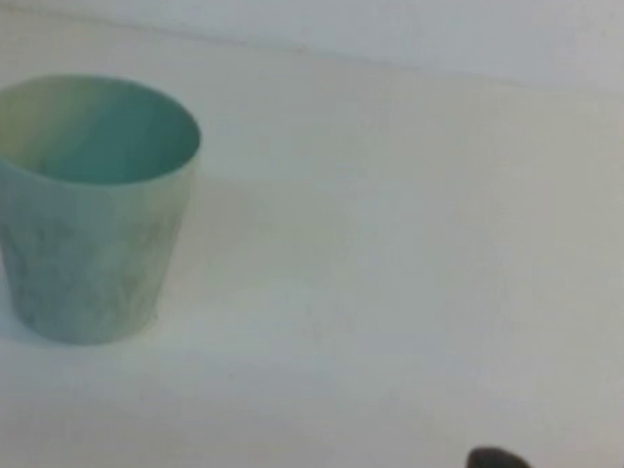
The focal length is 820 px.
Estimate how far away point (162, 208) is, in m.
0.287
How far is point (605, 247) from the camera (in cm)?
44.1
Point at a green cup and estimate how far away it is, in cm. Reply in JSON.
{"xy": [88, 153], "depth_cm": 33.8}
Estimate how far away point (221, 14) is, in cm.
56.4
